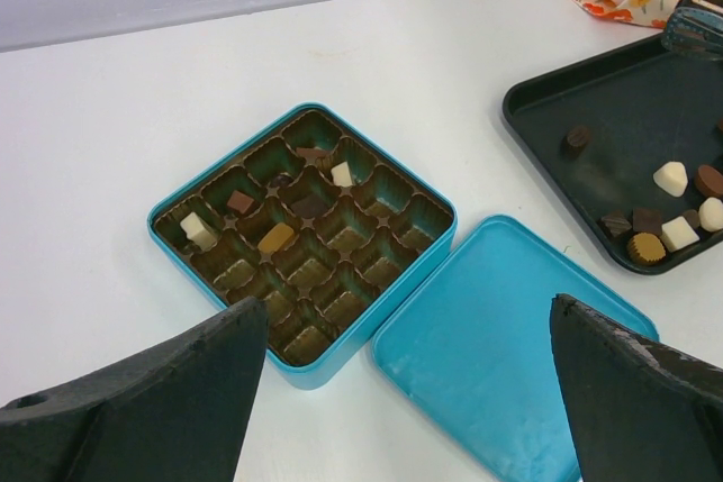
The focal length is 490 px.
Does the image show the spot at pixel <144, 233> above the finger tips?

yes

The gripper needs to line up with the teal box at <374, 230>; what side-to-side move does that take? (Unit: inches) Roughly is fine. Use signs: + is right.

-1

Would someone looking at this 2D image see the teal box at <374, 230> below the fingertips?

no

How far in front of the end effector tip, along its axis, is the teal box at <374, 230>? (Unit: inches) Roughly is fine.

8

